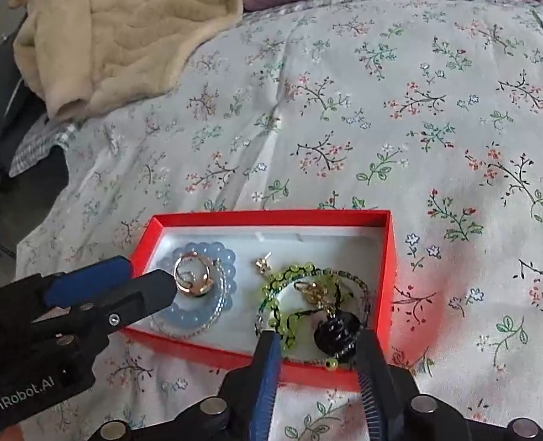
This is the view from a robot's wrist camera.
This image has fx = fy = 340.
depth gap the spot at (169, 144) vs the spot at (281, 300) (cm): 21.8
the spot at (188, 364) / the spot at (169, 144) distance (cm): 28.1
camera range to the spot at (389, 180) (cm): 25.8
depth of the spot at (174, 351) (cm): 21.4
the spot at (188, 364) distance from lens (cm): 23.1
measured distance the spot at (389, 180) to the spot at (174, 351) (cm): 20.6
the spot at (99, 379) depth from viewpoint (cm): 25.0
